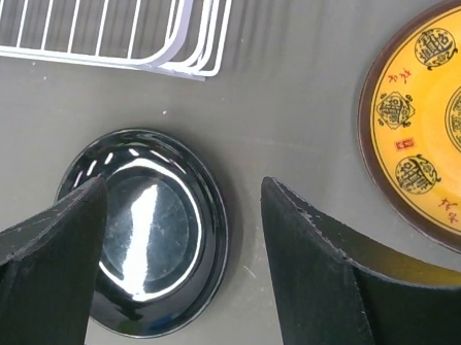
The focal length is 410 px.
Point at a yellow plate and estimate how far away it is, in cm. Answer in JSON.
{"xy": [457, 152], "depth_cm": 23.1}
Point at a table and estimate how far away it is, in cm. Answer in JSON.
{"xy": [307, 4], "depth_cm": 27.9}
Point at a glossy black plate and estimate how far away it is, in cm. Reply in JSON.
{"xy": [149, 231], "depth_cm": 30.3}
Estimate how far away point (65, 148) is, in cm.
34.8
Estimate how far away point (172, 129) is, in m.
0.307
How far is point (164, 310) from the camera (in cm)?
28.3
